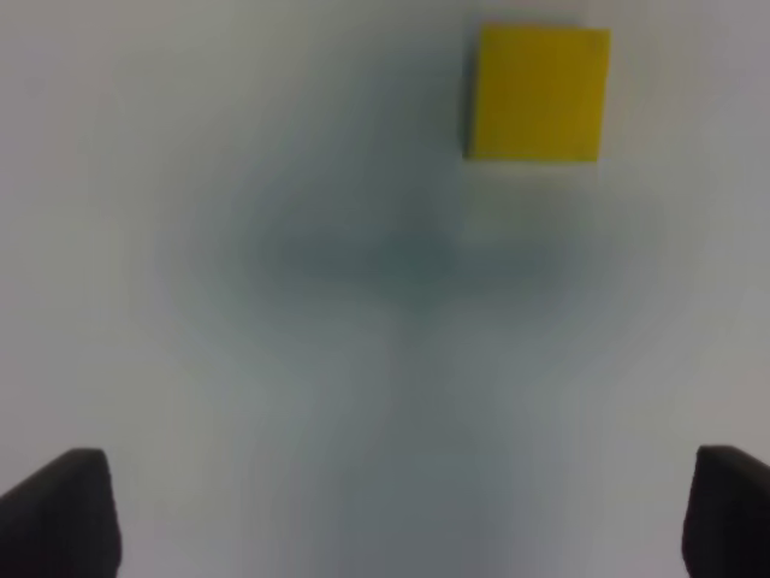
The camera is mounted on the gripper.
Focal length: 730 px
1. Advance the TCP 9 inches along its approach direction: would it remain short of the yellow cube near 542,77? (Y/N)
N
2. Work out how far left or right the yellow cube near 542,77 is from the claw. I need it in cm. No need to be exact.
right by 5
